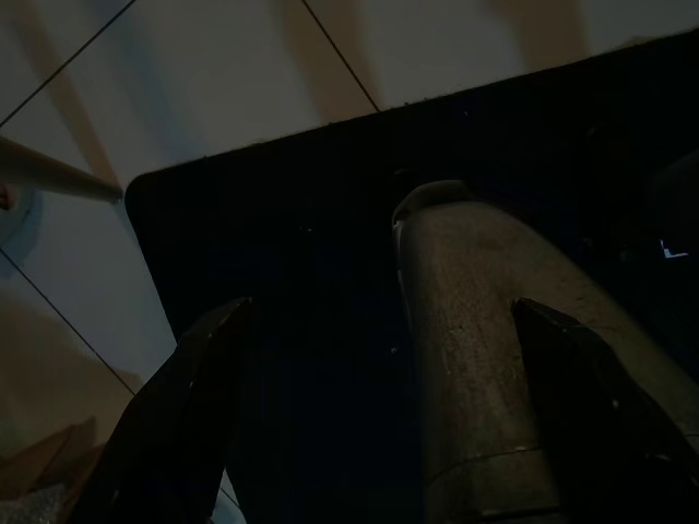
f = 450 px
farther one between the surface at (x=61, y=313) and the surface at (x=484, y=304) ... the surface at (x=61, y=313)
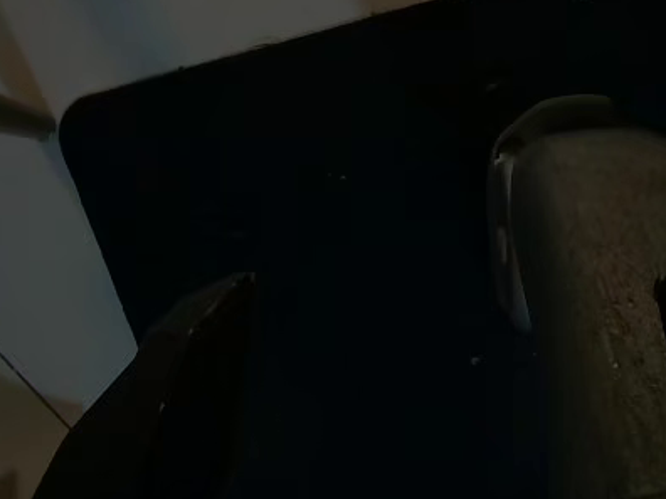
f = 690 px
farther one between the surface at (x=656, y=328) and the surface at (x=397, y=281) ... the surface at (x=397, y=281)
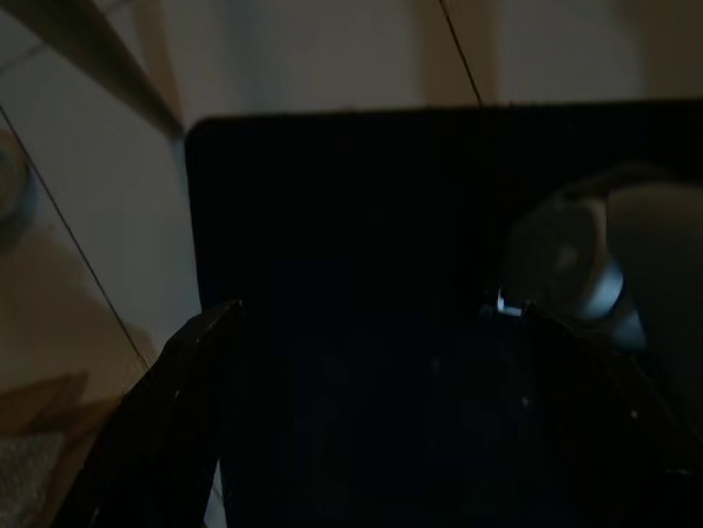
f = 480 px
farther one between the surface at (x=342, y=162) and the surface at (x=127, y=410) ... the surface at (x=342, y=162)
